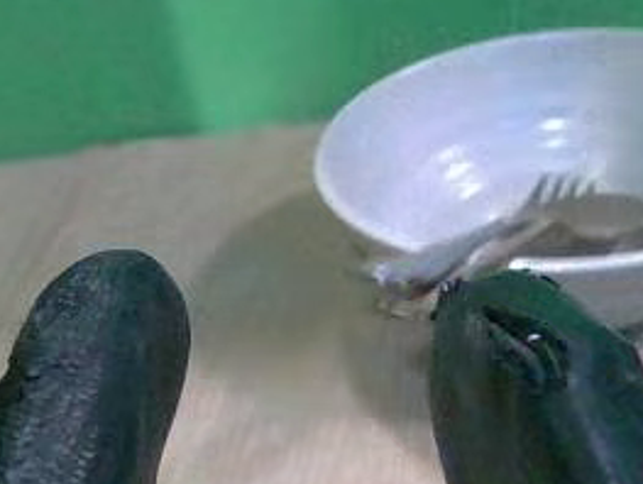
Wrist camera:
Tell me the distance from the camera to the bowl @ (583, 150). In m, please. about 0.369 m
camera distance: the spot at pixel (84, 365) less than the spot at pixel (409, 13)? yes
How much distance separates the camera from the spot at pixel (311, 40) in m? about 0.452 m
